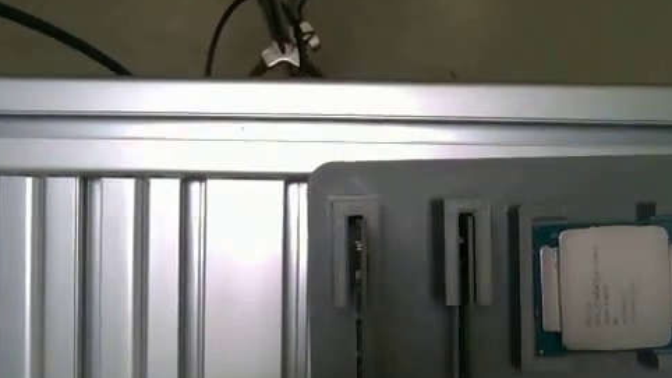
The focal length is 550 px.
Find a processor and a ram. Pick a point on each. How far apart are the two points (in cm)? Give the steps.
Processor: at (612, 285), depth ≈ 18.6 cm
Ram: at (356, 301), depth ≈ 18.3 cm
Difference across the image ≈ 8.8 cm
Depth difference = 18.6 - 18.3 = 0.3 cm
Distance = sqrt(difference across the image^2 + depth difference^2) = sqrt(8.8^2 + 0.3^2) = 8.8 cm
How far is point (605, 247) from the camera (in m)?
0.186
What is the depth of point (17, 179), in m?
0.211
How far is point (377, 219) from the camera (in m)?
0.178
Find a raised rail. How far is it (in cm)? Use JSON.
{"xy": [154, 103], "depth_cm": 21.0}
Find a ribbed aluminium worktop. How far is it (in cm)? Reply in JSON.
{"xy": [84, 341], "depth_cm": 21.1}
